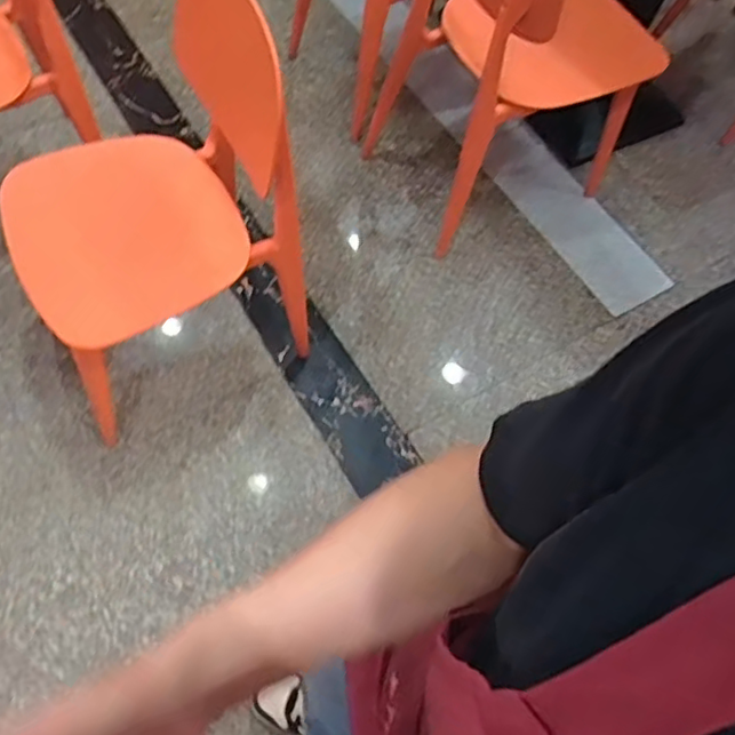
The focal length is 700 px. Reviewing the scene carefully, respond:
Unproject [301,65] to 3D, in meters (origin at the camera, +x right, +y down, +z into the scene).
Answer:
(-0.202, -0.901, 2.058)

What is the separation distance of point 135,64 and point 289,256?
1103 mm

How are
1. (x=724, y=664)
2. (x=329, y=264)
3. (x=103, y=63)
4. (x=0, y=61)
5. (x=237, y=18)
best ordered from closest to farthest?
(x=724, y=664)
(x=237, y=18)
(x=0, y=61)
(x=329, y=264)
(x=103, y=63)

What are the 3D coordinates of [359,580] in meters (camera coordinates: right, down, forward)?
(-0.006, 0.115, 0.382)

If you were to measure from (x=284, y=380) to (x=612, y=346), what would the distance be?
31.69 inches

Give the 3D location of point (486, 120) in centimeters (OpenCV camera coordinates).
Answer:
(24.6, -52.6, 152.2)

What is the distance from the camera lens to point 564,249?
1882 millimetres

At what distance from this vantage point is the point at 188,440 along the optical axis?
58.72 inches

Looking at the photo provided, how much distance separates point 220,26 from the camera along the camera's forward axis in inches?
39.76

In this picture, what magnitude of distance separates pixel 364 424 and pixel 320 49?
1216 mm

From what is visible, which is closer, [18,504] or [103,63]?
[18,504]

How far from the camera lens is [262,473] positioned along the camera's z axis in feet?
4.887

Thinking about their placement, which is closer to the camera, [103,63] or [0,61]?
[0,61]

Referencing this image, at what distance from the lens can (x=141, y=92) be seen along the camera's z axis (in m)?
1.895

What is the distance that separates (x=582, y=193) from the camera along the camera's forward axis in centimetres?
200.7

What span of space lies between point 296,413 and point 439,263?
0.563 meters

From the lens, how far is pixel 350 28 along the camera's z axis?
2.143m

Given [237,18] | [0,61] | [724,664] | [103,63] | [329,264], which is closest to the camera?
[724,664]

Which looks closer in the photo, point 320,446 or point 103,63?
point 320,446

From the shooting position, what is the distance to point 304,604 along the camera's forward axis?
0.370 metres

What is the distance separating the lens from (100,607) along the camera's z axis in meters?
1.315

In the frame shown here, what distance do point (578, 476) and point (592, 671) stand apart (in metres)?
0.097

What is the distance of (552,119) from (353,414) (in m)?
0.989
